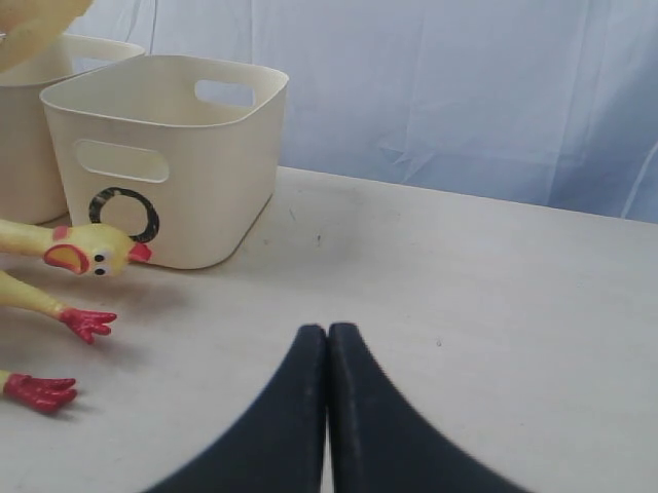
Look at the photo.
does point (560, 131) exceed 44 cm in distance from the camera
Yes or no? yes
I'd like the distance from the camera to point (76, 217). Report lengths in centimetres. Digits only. 45.3
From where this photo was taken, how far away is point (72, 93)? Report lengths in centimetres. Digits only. 46.9
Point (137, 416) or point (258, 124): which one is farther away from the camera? point (258, 124)
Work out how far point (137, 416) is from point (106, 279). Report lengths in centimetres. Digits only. 16.0
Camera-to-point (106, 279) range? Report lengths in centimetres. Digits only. 44.8
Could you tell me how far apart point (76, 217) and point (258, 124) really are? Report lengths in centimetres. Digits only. 18.2
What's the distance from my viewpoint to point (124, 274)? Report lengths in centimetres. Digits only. 45.7
